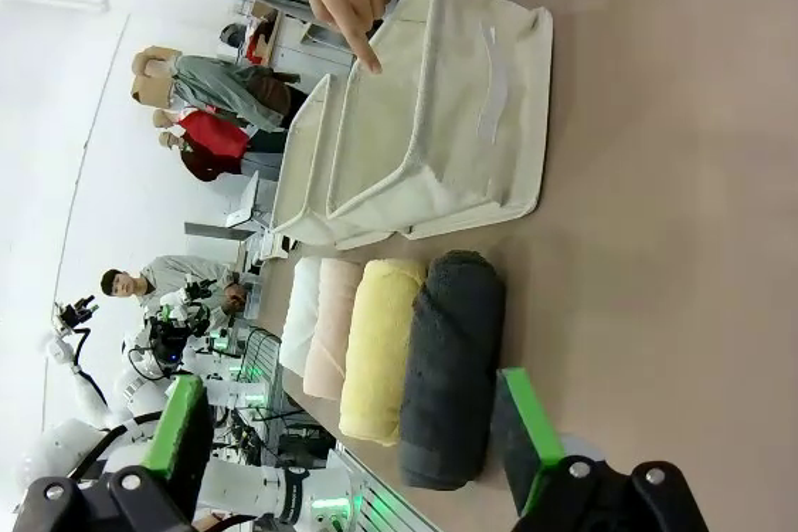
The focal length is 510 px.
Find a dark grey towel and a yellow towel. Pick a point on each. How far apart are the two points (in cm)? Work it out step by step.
Dark grey towel: pixel (459, 308), depth ~ 42.5 cm
Yellow towel: pixel (390, 287), depth ~ 57.5 cm
Difference across the image ~ 5.1 cm
Depth difference = 57.5 - 42.5 = 15.0 cm
Total distance = sqrt(difference across the image**2 + depth difference**2) = sqrt(5.1**2 + 15.0**2) = 15.8 cm
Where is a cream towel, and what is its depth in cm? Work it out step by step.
Location: (339, 277)
Edge pixels: (320, 396), (343, 261)
Size in the image = sqrt((343 - 320)**2 + (396 - 261)**2) = 137 px
Actual size ~ 20.4 cm
Distance = focal length * actual size / size in the image = 510 * 20.4 / 137 = 75.9 cm
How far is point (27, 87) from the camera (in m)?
4.18
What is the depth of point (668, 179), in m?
0.30
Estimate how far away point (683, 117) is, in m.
0.29
